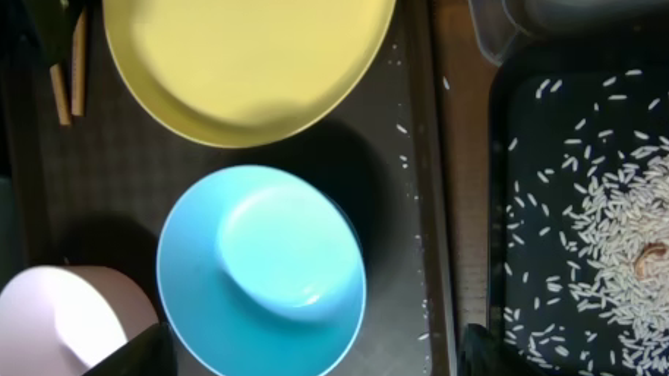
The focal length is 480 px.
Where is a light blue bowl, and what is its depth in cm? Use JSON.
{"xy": [259, 256], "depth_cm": 29.4}
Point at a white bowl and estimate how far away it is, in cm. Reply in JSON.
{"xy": [73, 310], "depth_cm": 34.2}
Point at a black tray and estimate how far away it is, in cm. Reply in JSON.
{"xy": [106, 170], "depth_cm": 33.0}
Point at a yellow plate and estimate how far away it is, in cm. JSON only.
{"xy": [249, 10], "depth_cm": 27.9}
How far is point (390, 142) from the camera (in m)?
0.263
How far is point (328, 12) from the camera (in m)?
0.263
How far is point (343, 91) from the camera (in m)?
0.255
